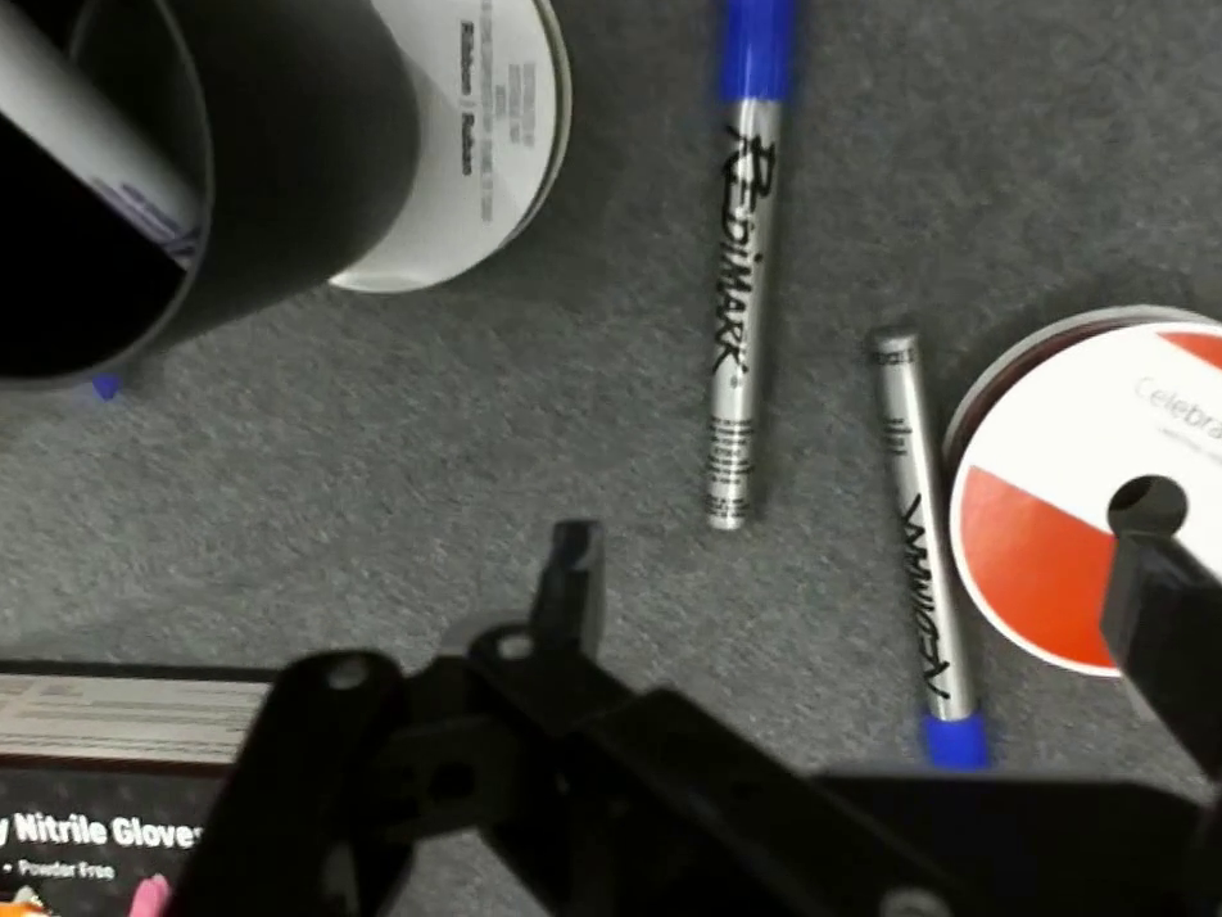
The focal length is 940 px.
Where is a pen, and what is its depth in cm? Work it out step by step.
Position in the image: (48, 121)
Edges: (25, 134), (79, 70)
Apparent size = √((79 − 25)² + (134 − 70)²) = 84 px
Actual size ≈ 1.4 cm
Distance = focal length × actual size ÷ apparent size = 940 × 1.4 ÷ 84 = 15.7 cm
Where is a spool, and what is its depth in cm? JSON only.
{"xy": [494, 134], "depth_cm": 23.5}
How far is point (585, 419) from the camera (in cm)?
28.3
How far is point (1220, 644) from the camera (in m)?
0.13
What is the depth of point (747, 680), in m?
0.31
